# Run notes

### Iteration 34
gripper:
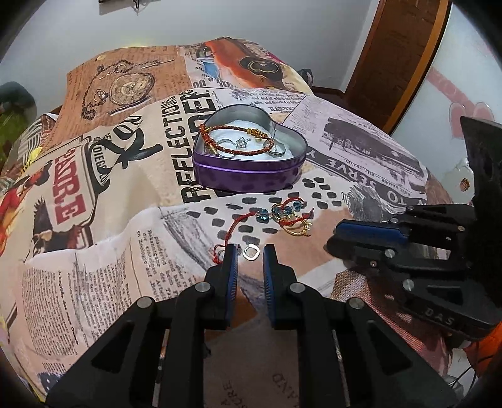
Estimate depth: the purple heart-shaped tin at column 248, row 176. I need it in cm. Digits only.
14.9
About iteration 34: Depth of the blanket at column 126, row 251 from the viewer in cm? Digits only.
11.1
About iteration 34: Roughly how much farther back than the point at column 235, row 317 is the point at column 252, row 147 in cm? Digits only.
7.0

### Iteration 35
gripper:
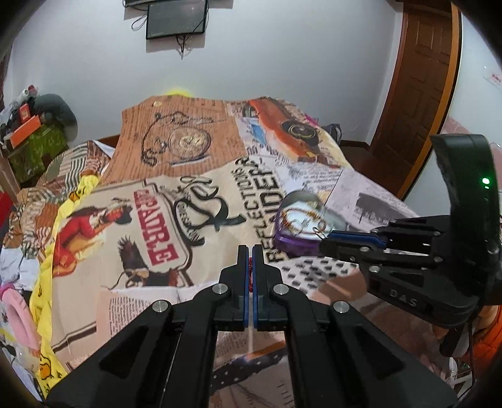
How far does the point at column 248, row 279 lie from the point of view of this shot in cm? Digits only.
9.1
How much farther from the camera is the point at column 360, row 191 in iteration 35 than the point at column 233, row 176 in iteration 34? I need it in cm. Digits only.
20.3
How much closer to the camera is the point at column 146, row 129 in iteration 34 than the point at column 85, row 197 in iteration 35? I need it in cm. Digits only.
13.1
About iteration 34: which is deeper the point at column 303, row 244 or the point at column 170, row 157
point at column 170, row 157
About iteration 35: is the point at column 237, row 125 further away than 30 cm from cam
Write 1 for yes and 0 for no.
1
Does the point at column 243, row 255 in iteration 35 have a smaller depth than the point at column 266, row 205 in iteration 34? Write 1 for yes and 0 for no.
1
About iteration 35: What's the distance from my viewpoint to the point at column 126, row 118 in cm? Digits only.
51.5
